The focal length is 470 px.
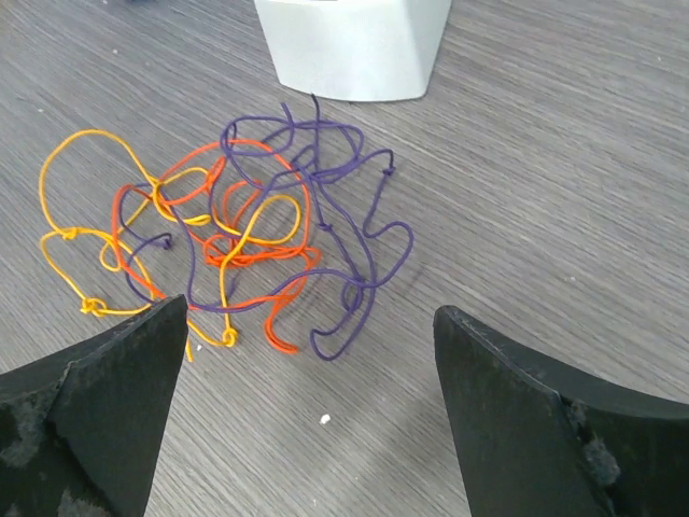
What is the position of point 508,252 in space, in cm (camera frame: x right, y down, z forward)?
(7.9, -0.3, 22.9)

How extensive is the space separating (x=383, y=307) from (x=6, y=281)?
0.840 feet

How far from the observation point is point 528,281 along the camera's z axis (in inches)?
8.78

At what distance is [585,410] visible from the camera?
6.9 cm

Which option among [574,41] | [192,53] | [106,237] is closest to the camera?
[574,41]

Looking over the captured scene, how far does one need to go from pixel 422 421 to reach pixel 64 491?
166 millimetres

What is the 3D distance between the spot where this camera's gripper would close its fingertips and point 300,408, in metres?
0.100

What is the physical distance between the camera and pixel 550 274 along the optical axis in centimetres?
22.2

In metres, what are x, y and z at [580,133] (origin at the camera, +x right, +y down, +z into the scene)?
(0.117, -0.063, 0.238)

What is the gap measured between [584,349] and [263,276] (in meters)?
0.160

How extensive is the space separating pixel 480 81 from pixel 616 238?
0.357 ft

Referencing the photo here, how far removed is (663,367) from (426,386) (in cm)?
9.8

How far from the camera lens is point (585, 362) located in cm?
20.8

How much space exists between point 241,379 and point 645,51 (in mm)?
266

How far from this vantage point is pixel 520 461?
8.8 cm

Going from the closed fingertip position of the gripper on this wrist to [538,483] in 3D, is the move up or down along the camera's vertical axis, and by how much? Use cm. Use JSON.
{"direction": "down", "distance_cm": 2.1}

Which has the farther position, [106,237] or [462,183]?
[106,237]

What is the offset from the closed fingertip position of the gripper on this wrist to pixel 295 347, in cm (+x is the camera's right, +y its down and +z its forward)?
(-1.4, 2.8, 9.0)

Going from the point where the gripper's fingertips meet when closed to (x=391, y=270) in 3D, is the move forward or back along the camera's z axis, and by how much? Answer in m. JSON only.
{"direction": "forward", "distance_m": 0.091}

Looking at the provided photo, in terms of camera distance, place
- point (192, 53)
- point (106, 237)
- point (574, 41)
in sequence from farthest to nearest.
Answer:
1. point (192, 53)
2. point (106, 237)
3. point (574, 41)

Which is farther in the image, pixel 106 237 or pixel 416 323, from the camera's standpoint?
pixel 106 237

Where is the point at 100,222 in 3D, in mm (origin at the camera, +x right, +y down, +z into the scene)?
(-160, -24, 294)

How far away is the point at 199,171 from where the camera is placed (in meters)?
0.287

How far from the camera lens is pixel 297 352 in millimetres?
239

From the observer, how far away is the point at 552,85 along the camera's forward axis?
249 millimetres

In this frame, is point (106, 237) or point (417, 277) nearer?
point (417, 277)

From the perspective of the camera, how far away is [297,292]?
0.248 metres
